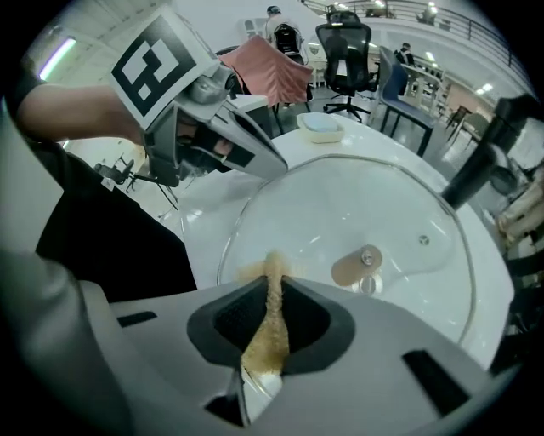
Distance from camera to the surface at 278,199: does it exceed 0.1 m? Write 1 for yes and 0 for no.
1

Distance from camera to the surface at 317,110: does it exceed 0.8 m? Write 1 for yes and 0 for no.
1

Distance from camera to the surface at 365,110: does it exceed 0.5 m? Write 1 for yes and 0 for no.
1

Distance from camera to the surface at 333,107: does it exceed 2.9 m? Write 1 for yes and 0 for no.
0

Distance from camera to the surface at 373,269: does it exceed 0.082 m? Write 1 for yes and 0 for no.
1

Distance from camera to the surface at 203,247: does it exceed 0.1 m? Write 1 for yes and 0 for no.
1

